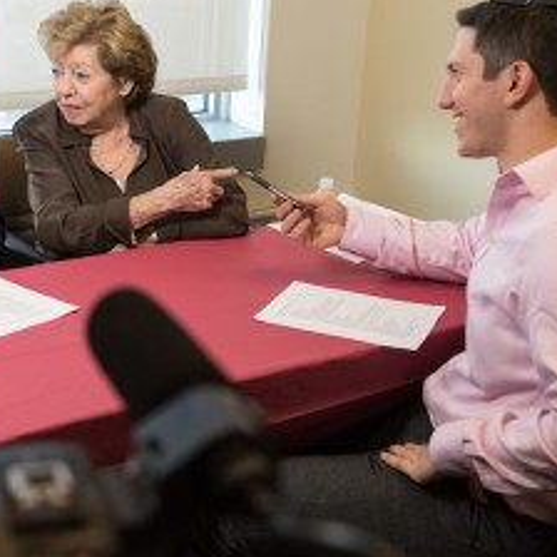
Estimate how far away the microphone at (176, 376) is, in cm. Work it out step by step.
Edges: (135, 288), (235, 514)
True size across the line of sight ≈ 13.2 cm
Apparent size = √((235 − 135)² + (514 − 288)²) = 247 px
Focal length ≈ 1150 px
Distance = focal length × true size ÷ apparent size = 1150 × 13.2 ÷ 247 = 61.5 cm
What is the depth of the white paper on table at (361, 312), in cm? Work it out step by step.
Edges: (268, 302), (433, 330)
True size across the line of sight ≈ 30.3 cm
Apparent size = √((433 − 268)² + (330 − 302)²) = 167 px
Distance = focal length × true size ÷ apparent size = 1150 × 30.3 ÷ 167 = 208.7 cm
